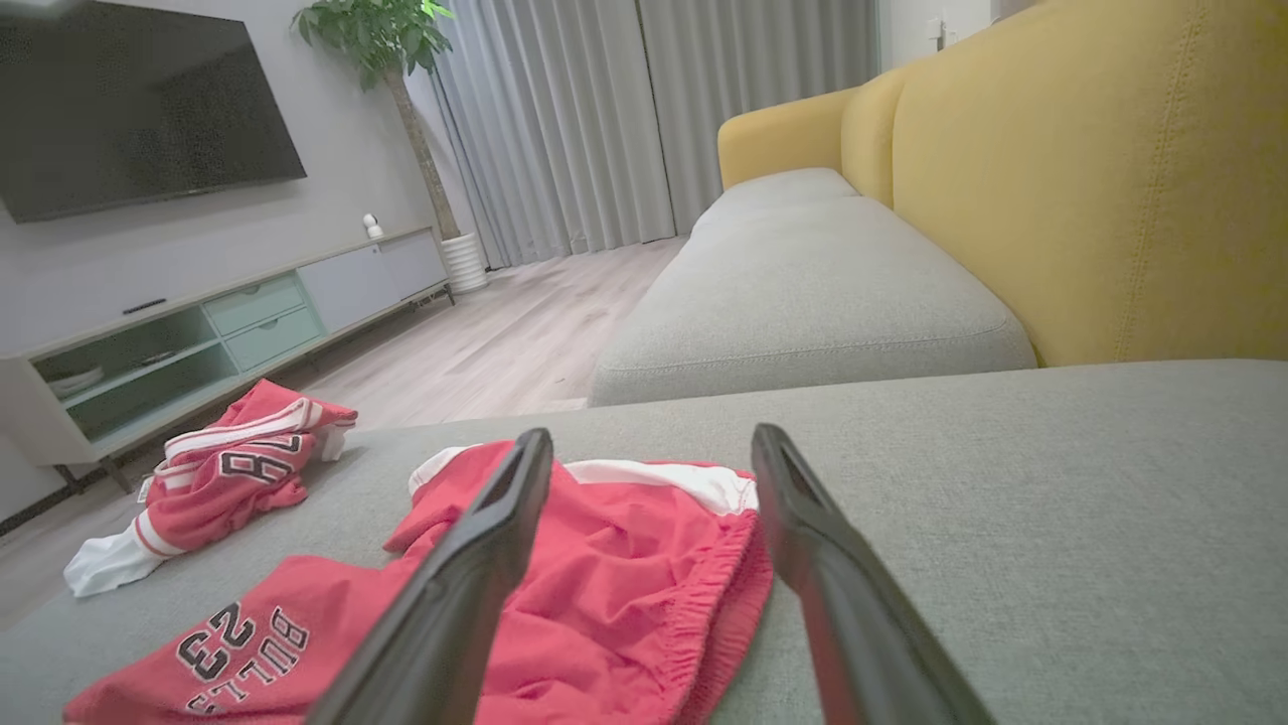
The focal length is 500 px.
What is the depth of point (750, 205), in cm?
169.2
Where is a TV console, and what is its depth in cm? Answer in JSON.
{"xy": [201, 333], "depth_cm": 188.2}
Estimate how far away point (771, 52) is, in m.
3.172
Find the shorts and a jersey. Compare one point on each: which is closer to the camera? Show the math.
Shorts: pixel (605, 594), depth: about 22.5 cm
Jersey: pixel (220, 473), depth: about 40.6 cm
Compare the depths: 22.5 < 40.6
Closer to the camera: shorts
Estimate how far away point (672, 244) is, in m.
3.534
